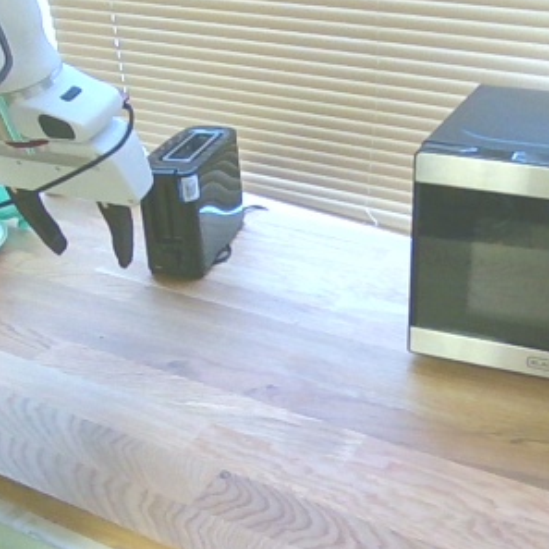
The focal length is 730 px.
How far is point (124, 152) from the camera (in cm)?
66.1
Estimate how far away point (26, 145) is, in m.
0.661
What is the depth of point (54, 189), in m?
0.710
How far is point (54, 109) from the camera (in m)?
0.623
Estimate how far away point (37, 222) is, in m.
0.768
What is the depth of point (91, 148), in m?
0.642
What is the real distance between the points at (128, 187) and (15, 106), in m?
0.111
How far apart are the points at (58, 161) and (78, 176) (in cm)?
2.2
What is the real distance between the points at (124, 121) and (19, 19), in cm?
11.5
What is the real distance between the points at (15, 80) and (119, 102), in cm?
8.4
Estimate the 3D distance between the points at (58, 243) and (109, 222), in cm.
10.6
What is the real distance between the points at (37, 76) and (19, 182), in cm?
13.8
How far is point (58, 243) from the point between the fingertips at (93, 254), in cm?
4.1
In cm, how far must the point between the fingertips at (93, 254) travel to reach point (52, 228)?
4.9
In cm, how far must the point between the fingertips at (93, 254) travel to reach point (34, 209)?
7.4
